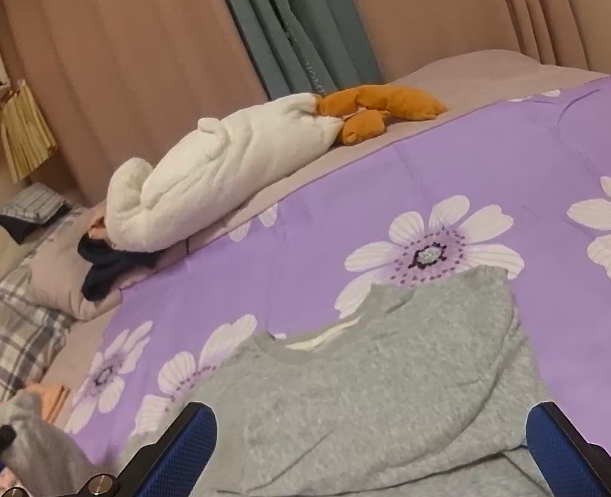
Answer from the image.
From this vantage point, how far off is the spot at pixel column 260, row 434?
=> about 29.8 cm
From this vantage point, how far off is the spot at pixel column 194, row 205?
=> about 70.4 cm
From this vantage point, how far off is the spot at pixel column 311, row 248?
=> about 59.0 cm
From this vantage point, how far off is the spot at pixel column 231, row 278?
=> about 64.1 cm
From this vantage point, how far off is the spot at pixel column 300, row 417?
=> about 30.7 cm
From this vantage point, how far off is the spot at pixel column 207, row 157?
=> about 70.1 cm
